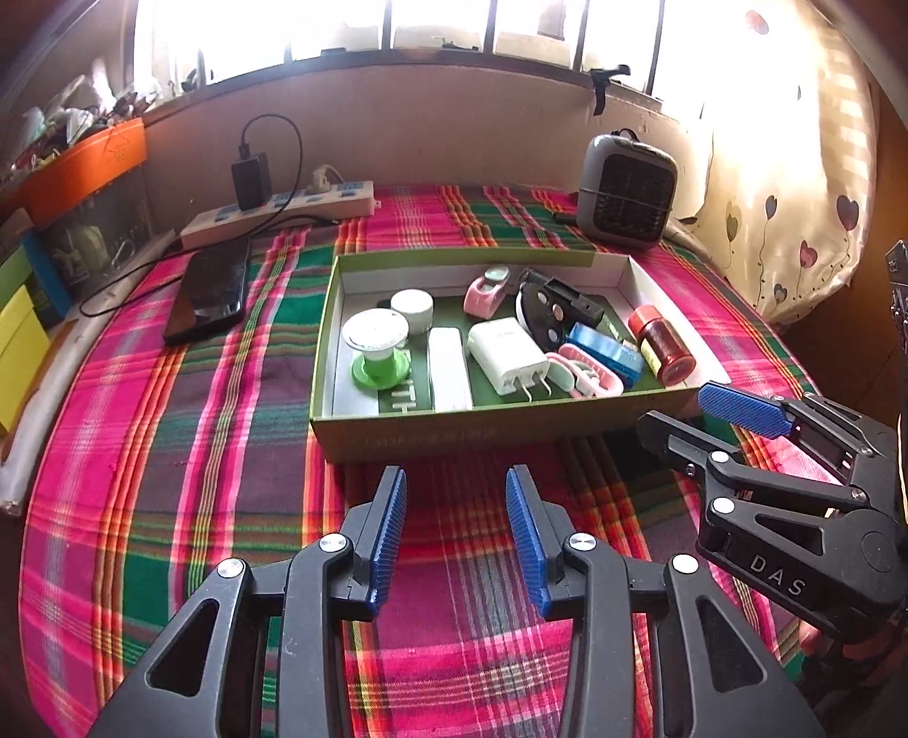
From the camera's view, which way should the white charger plug be slid if it is meant to get closer to the dark phone sideways: right or left?
=> left
Should the operator aim the camera further left or right to push the red-lidded jar out of the frame sooner?
=> left
After a horizontal mirror of the image, is the green-based spool found to the right or left of the dark phone?
=> left
If my eyes are on the red-lidded jar and I'm where the camera is, should I glance left or right to spot the white charger plug?
=> left
With y measured upward from the image's bottom edge, which of the white charger plug or the power strip comes first when sorting by y ascending?
=> the white charger plug
A time-of-flight sensor at the camera times light round trips. Which gives the longer round trip: the green-based spool or the power strip?
=> the power strip
